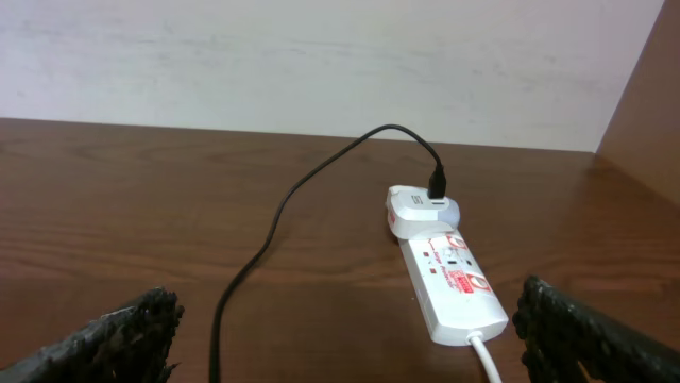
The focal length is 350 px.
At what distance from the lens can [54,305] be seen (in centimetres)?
27.9

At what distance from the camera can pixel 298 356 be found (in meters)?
0.257

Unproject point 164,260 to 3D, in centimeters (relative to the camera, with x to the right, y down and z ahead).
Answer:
(-16.6, 6.8, 33.0)

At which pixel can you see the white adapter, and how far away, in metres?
(419, 207), 0.341 metres

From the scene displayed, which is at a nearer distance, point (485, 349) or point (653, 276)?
point (485, 349)

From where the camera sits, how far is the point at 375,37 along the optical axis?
54.3cm

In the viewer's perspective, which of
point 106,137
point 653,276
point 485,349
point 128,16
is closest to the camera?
point 485,349

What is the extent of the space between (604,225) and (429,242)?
277 mm

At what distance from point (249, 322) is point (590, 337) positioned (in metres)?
0.255

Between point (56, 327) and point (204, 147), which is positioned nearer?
point (56, 327)

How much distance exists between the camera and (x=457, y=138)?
25.35 inches

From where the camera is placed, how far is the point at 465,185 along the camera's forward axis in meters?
0.503

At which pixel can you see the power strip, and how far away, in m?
(457, 282), 0.295 m

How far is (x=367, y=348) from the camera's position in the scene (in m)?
0.267

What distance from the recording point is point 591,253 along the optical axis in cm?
38.9

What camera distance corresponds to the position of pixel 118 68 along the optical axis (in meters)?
0.541

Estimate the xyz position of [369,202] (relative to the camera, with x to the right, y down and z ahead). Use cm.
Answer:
(4.2, 1.7, 44.5)

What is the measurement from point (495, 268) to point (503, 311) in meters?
0.081

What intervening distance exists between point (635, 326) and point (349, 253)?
26.6cm
